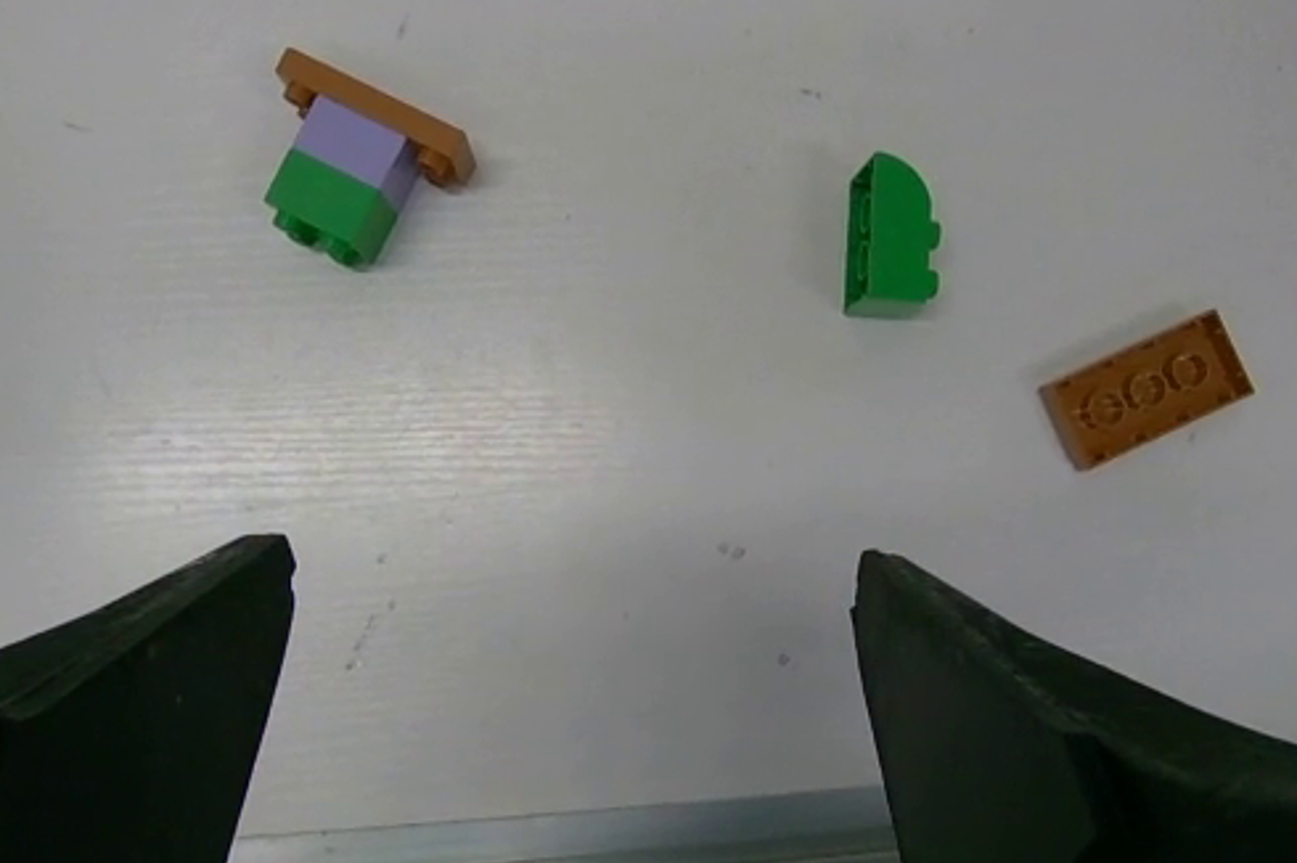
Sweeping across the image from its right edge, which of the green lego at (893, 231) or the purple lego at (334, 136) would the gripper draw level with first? the green lego
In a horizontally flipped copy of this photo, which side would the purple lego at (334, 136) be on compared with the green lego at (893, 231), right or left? right
